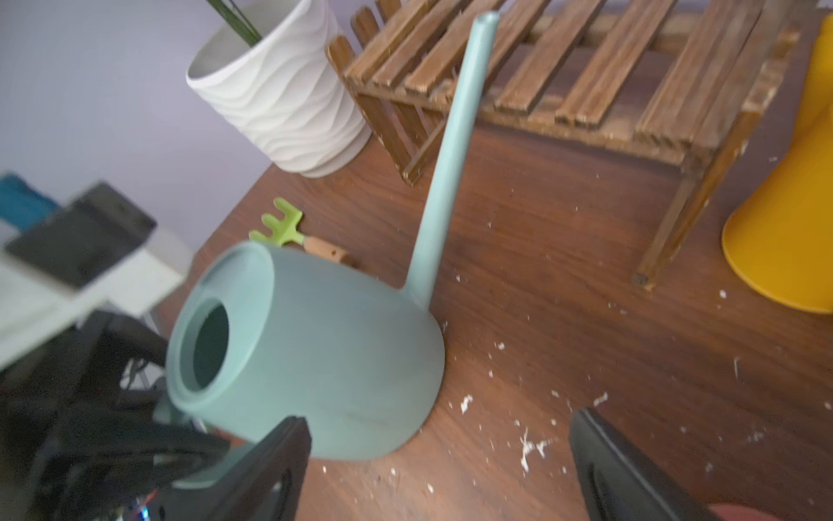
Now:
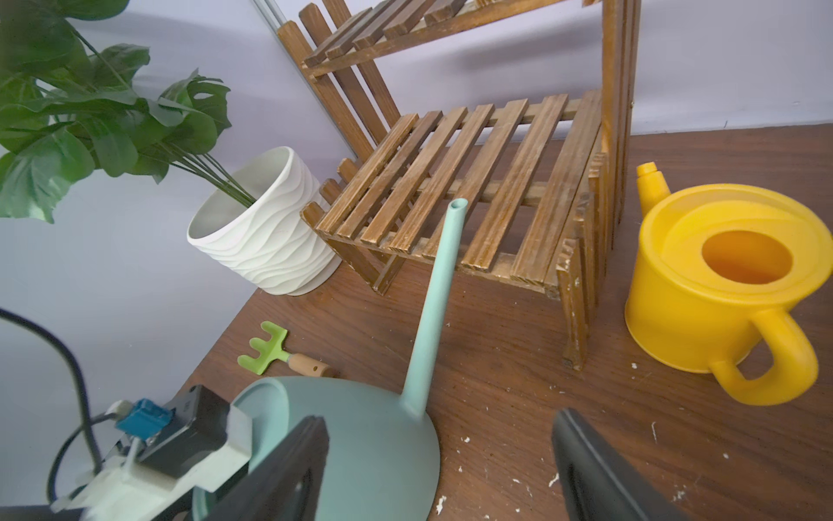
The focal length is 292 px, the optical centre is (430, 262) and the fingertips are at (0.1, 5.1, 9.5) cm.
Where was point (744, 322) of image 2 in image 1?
out of view
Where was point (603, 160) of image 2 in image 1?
out of view
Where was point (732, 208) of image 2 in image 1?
out of view
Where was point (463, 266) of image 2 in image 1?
[554, 121]
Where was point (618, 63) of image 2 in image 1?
out of view
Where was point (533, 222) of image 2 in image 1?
[678, 62]
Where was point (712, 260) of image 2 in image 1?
out of view
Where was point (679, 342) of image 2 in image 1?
[804, 269]
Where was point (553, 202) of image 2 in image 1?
[715, 34]
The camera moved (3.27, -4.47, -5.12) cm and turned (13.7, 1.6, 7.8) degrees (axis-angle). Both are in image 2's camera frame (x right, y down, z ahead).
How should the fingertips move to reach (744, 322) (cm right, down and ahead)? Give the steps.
In image 1: out of view, so can't triangulate
Estimated depth ≈ 18.3 cm
Right of the camera ≈ 19.7 cm
Down from the camera ≈ 3.5 cm
Offset = (right, down, depth) − fingertips = (19.7, 3.5, 18.3) − (0.1, 5.1, 9.5) = (19.6, -1.6, 8.8) cm
Between the fingers? no
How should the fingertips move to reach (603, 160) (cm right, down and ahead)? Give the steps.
In image 1: out of view, so can't triangulate
Estimated depth ≈ 19.7 cm
Right of the camera ≈ 11.7 cm
Down from the camera ≈ -6.4 cm
Offset = (right, down, depth) − fingertips = (11.7, -6.4, 19.7) − (0.1, 5.1, 9.5) = (11.6, -11.5, 10.2) cm
Between the fingers? no
